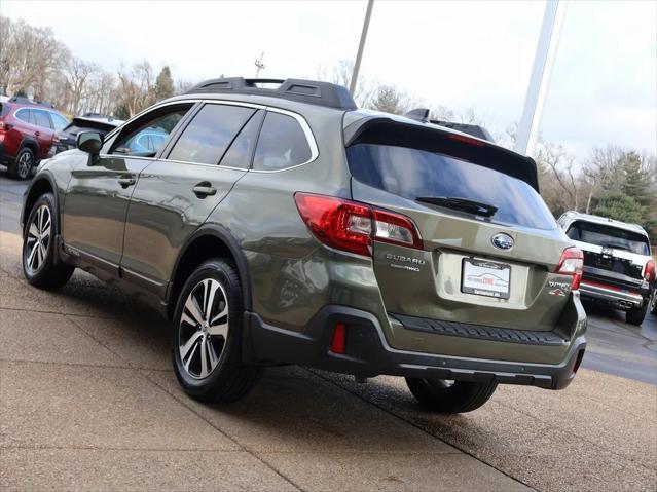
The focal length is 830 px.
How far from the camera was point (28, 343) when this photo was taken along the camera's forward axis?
5012 millimetres

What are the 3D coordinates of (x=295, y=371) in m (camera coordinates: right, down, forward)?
(-0.23, 0.87, 5.73)

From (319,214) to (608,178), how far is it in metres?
74.4

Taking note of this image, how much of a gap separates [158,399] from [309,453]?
91cm

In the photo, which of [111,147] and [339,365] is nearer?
[339,365]

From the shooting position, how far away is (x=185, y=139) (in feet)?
17.3

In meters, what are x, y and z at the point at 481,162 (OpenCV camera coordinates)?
(0.83, -0.45, 4.47)

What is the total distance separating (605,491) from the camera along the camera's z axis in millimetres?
4402

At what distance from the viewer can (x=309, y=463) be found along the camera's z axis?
3.89 metres

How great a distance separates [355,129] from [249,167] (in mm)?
707

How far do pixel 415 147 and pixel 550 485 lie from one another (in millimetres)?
1902

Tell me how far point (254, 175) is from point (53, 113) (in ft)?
55.4

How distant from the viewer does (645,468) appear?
500cm

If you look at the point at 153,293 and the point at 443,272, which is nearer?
the point at 443,272

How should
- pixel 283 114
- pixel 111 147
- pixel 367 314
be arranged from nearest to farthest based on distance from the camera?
1. pixel 367 314
2. pixel 283 114
3. pixel 111 147

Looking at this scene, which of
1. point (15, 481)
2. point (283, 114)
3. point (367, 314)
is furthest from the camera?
point (283, 114)

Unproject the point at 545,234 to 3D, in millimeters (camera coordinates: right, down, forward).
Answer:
(1157, -60, 4418)

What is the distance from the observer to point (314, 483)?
3.65 metres

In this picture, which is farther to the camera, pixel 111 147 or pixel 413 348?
pixel 111 147

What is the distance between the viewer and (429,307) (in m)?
3.95

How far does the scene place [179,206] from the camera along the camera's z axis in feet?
15.8

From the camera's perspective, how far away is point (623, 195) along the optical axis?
67.7 metres

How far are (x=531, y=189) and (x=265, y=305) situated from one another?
1.75 metres
